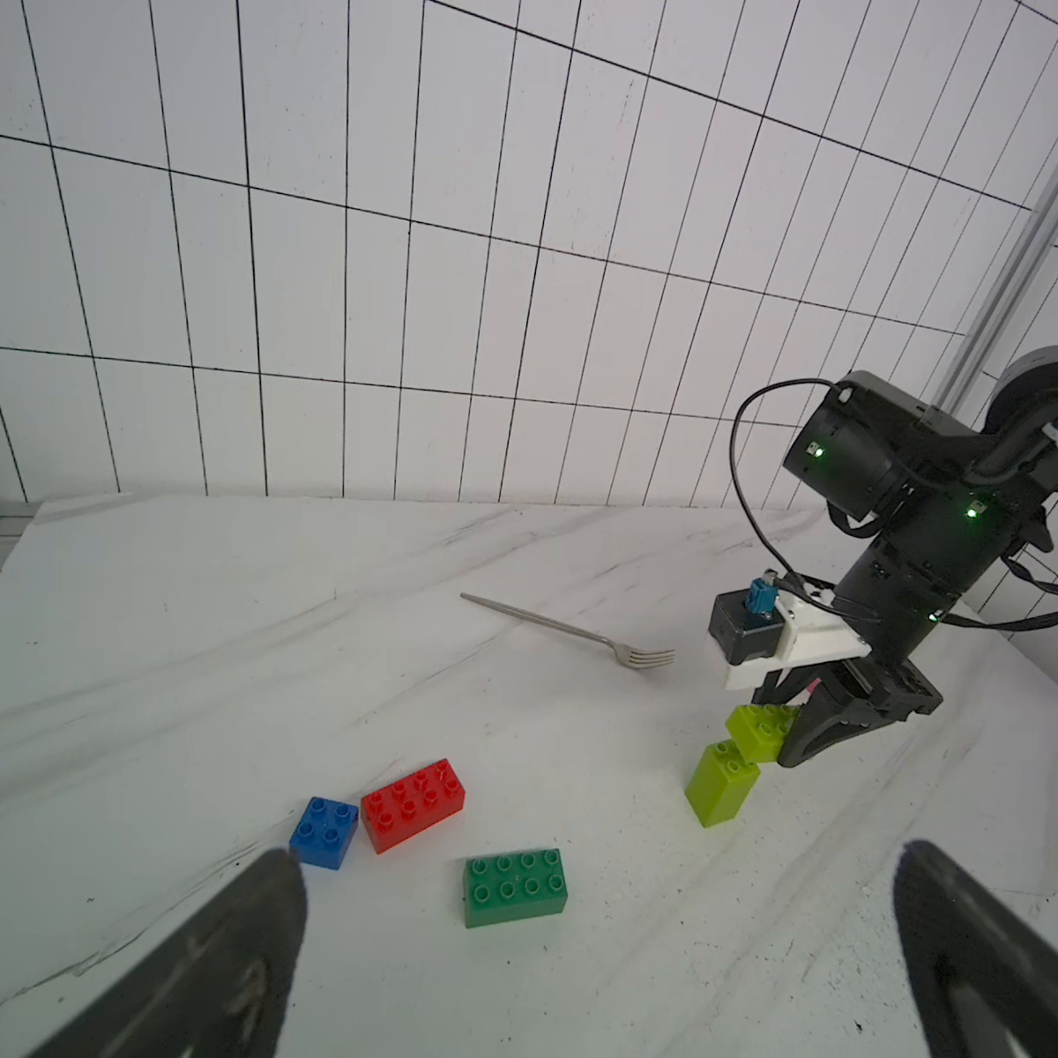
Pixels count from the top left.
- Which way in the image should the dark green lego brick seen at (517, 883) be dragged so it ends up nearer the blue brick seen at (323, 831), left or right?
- Left
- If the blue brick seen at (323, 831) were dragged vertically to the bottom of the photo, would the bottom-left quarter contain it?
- Yes
